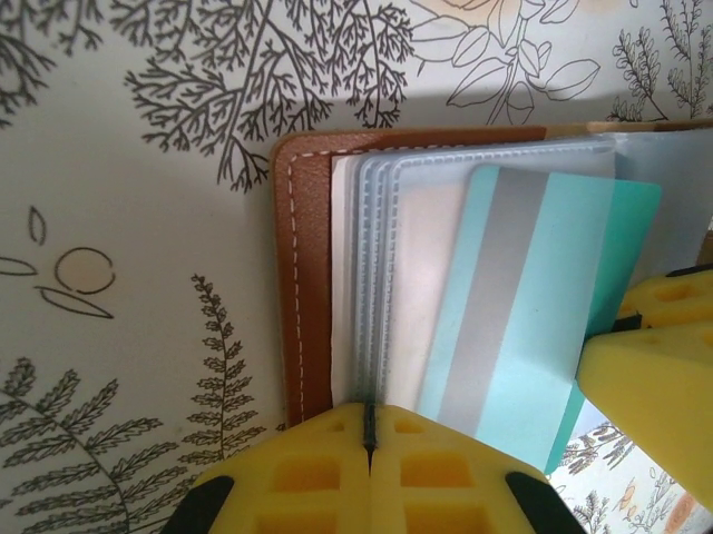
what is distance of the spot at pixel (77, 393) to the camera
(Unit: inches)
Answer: Maybe 2.6 in.
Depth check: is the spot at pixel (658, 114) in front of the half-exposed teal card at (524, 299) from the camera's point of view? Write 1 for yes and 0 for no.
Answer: 0
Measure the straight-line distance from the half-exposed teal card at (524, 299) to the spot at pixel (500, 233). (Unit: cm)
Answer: Somewhere around 1.8 cm.
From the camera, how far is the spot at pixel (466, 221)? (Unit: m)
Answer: Depth: 0.082 m.
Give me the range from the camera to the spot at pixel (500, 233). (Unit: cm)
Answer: 8.6 cm or so.
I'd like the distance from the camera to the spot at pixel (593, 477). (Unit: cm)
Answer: Depth: 18.6 cm.
